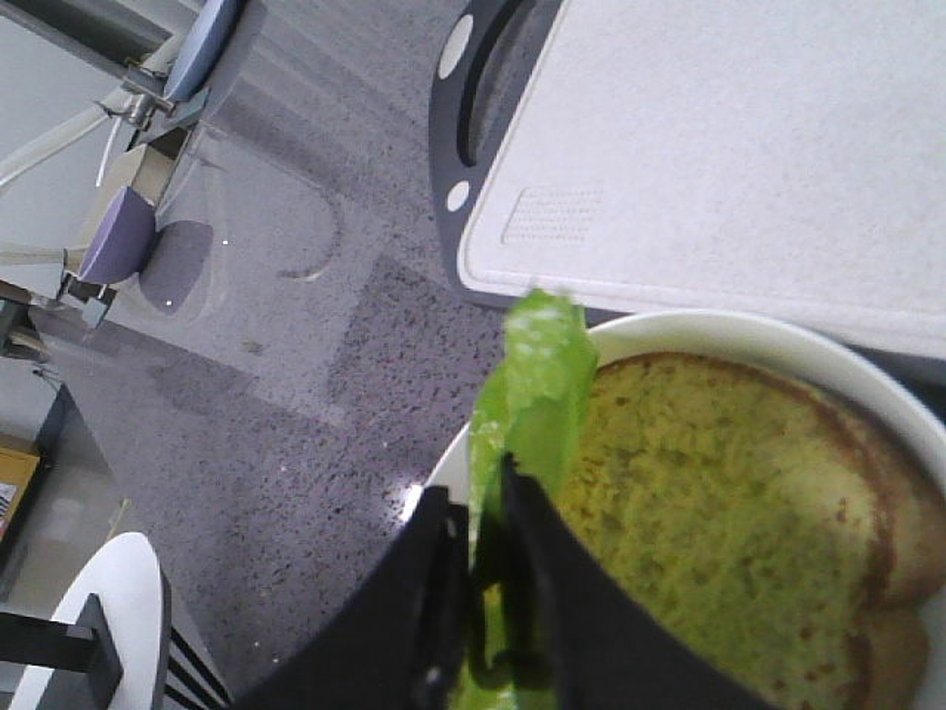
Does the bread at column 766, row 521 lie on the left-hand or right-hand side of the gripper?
Hmm, right.
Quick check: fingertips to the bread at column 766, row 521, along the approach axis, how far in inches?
1.1 in in the pointing direction.
